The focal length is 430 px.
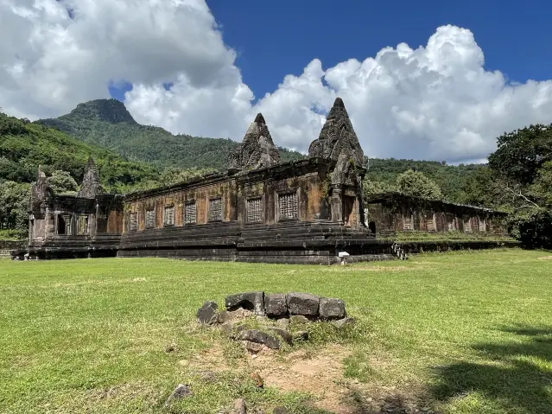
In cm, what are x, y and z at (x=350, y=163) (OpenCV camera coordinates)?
(343, -200, 1984)

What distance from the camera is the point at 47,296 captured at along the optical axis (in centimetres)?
925

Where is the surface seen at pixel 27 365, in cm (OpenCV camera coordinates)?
(-262, 166, 452)

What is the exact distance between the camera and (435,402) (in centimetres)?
370

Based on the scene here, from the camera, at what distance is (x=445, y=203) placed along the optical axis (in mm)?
33642

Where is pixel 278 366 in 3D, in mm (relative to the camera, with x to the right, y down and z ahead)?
(28, 1686, 4555)

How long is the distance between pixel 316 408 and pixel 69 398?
210cm

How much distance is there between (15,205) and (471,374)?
234 feet

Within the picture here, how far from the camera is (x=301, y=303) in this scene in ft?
18.9

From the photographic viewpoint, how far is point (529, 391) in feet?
12.7

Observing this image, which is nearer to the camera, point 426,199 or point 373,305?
point 373,305

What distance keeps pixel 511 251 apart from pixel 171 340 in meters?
34.6

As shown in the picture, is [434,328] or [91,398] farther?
[434,328]

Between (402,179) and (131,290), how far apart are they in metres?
58.5

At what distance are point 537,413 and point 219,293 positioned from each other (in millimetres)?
6560

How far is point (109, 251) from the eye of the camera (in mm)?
33326

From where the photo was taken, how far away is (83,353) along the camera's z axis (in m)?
4.84

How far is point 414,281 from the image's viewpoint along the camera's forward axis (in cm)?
1155

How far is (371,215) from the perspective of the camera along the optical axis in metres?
28.4

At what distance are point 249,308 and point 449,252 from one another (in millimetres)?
24707

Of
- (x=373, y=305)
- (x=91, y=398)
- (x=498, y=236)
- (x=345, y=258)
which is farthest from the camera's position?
(x=498, y=236)

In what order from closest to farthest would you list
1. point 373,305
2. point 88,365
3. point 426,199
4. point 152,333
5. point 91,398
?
1. point 91,398
2. point 88,365
3. point 152,333
4. point 373,305
5. point 426,199

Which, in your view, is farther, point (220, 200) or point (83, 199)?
point (83, 199)
